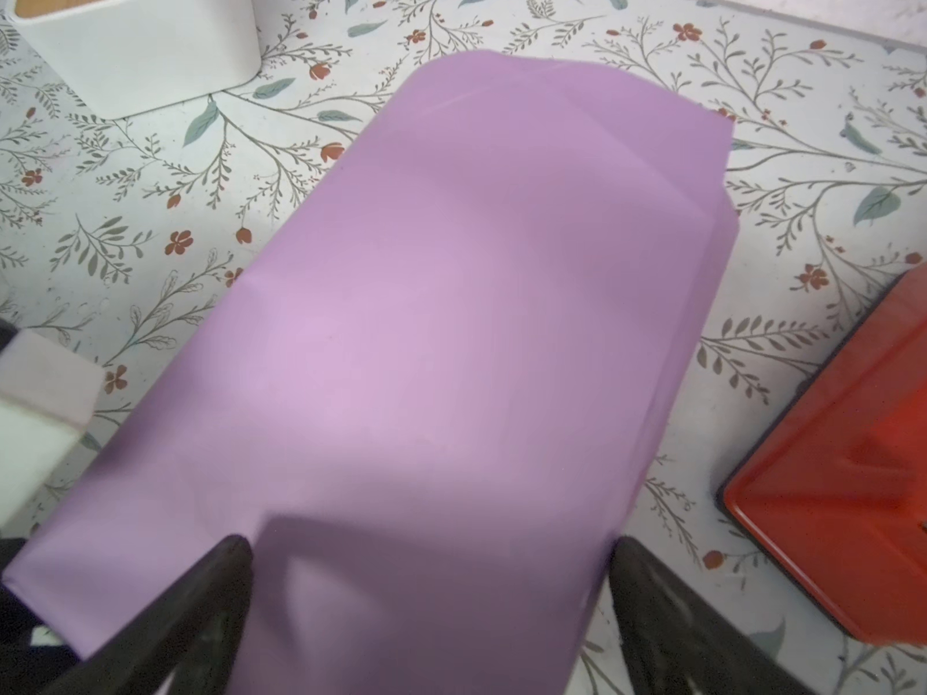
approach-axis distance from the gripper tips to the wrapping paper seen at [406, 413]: 2 centimeters
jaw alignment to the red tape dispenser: 12 centimeters to the right / 0 centimeters up
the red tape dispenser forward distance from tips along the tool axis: 2 centimeters
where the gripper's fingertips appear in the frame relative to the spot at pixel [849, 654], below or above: above
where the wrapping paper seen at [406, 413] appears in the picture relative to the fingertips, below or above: above
